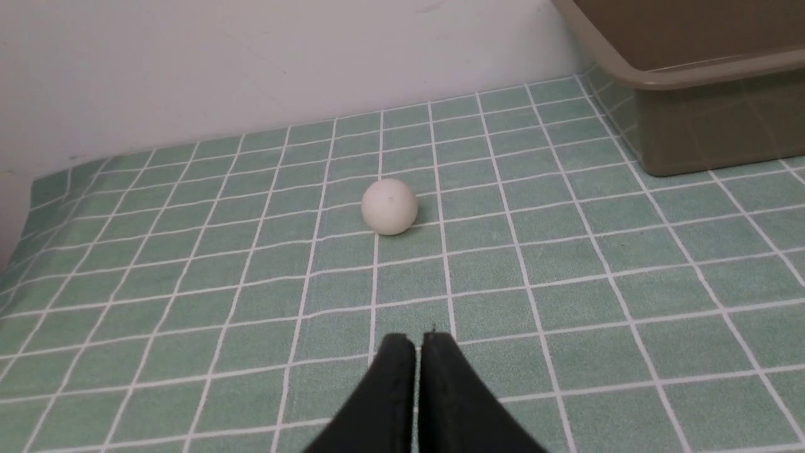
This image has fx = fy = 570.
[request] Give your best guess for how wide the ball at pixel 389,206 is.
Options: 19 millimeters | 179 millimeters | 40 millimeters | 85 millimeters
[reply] 40 millimeters
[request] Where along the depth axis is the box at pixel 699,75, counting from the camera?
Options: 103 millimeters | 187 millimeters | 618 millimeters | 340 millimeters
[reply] 340 millimeters
